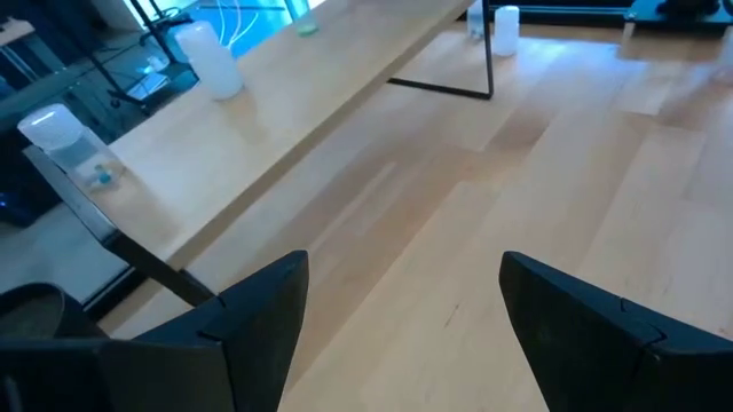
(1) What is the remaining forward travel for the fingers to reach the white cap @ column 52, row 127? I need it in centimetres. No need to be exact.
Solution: 17 cm.
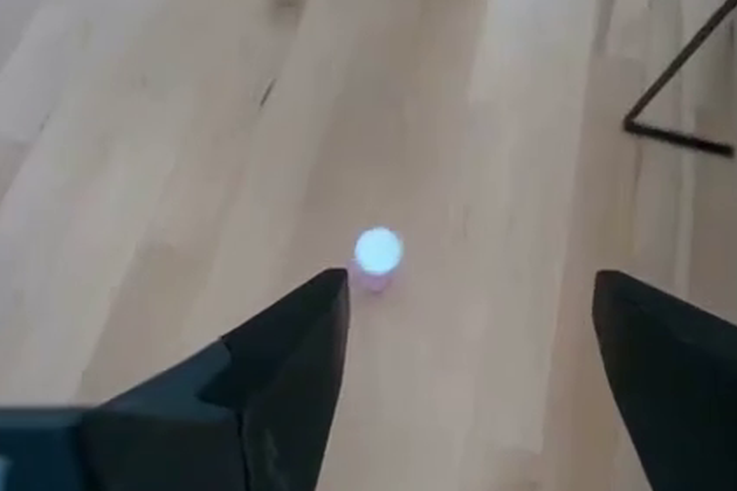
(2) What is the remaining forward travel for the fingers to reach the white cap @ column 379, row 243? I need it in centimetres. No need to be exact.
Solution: 20 cm.
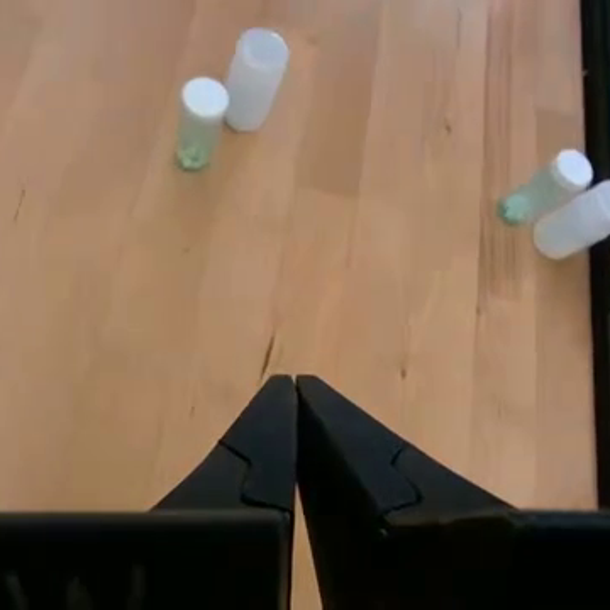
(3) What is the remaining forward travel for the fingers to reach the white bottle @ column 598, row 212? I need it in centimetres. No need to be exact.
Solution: 25 cm.
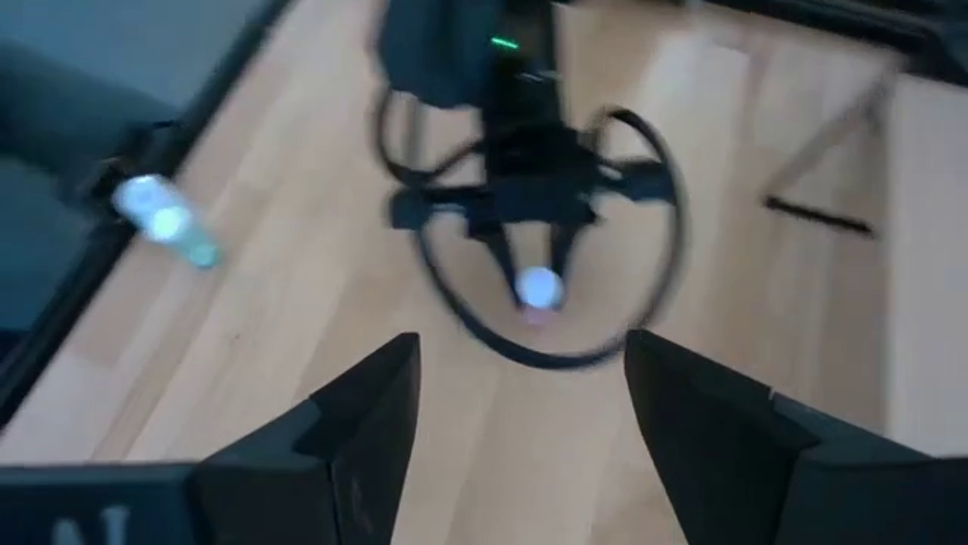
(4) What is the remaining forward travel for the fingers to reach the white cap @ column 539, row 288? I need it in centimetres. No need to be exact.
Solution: 21 cm.
